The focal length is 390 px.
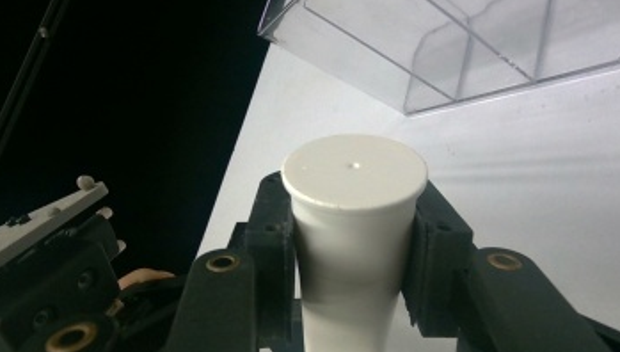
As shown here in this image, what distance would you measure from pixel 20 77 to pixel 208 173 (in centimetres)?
56.0

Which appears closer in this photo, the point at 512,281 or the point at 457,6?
the point at 512,281

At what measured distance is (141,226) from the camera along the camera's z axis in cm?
107.0

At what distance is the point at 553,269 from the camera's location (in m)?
0.134

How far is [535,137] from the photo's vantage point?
157 mm

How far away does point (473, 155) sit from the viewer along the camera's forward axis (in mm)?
181

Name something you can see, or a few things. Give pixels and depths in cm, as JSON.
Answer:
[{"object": "white squeeze tube", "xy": [356, 207], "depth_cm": 7.3}]

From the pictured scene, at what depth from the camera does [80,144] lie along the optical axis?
1044mm

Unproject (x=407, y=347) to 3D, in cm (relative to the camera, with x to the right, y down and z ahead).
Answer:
(4.5, 7.8, 17.5)

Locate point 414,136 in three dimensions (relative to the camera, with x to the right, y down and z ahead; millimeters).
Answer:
(60, -23, 222)

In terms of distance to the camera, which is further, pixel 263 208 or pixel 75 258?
pixel 75 258

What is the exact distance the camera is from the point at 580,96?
14.7 centimetres

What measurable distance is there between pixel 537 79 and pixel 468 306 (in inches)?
5.16

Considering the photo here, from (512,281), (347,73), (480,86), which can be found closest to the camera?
(512,281)

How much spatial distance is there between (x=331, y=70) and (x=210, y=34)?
0.990 metres

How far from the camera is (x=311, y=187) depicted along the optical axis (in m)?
0.079

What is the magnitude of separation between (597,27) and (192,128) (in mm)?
1039

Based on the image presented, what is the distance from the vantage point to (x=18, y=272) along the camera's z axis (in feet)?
0.441
